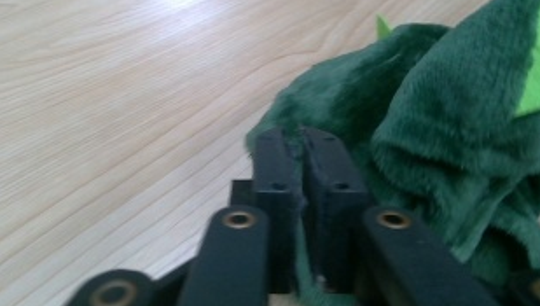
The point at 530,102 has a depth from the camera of 0.12 m.
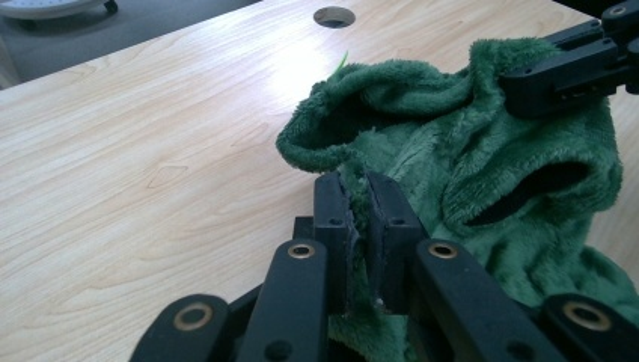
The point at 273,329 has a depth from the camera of 0.05 m.
